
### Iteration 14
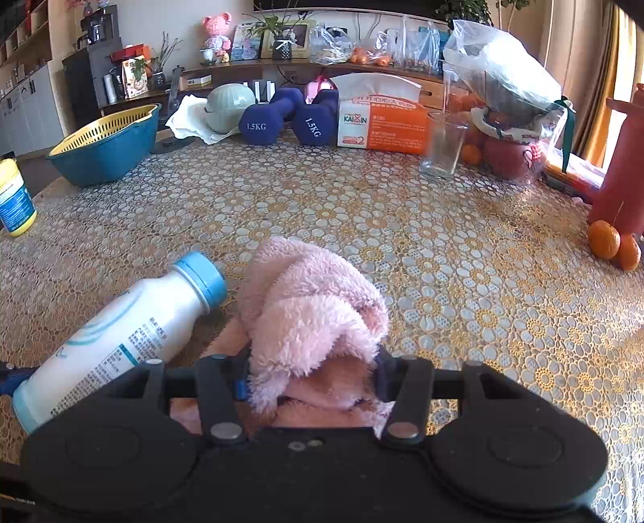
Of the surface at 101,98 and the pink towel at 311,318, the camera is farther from the surface at 101,98.
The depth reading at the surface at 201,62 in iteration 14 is 145.3 cm.

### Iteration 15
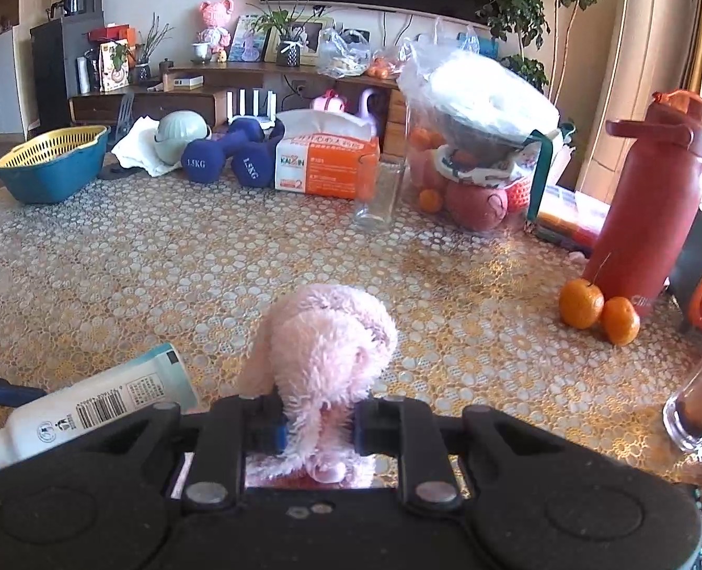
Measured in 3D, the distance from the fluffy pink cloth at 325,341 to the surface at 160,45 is 253.8 cm.
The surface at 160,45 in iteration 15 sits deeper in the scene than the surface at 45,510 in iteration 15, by 179.2 cm.
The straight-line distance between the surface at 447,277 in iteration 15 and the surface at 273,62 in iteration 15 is 181.5 cm.
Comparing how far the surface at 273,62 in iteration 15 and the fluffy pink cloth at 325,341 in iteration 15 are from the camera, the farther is the surface at 273,62 in iteration 15.
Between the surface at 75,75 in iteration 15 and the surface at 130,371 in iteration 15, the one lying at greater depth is the surface at 75,75 in iteration 15.
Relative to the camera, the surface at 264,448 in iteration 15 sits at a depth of 9.2 cm.
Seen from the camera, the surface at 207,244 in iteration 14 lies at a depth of 25.1 cm.
